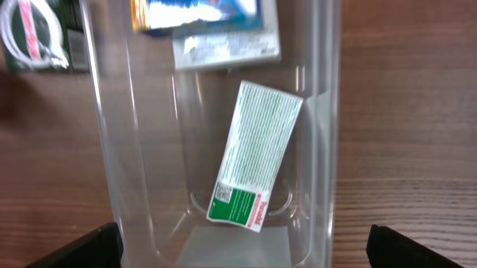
**Question:** distance left right from fingers to the green box at pixel 41,24?
(1) right by 17.4 cm (2) left by 17.4 cm
**Answer:** 2

**Question:** Where is the green box at pixel 41,24 vertically relative to where my hand is pointing, in the wrist camera image?
(1) up by 7.2 cm (2) down by 7.2 cm
**Answer:** 1

**Question:** am I lined up on the container at pixel 166,108 to within 4 cm
(1) No (2) Yes
**Answer:** 1

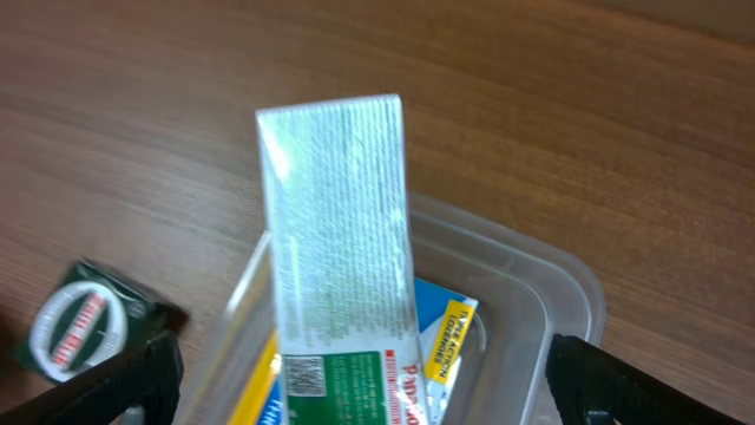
**Question:** distance left right from fingers to the container at pixel 533,285?
(1) left by 10.0 cm (2) right by 10.0 cm
**Answer:** 2

